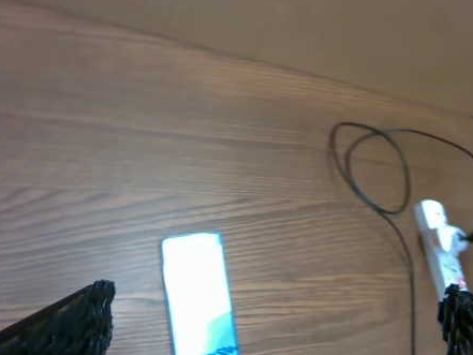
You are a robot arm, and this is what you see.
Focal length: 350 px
(1) In this image, how far are the gripper's fingertips from the phone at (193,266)?
A. 19.4cm
B. 35.6cm
Solution: B.
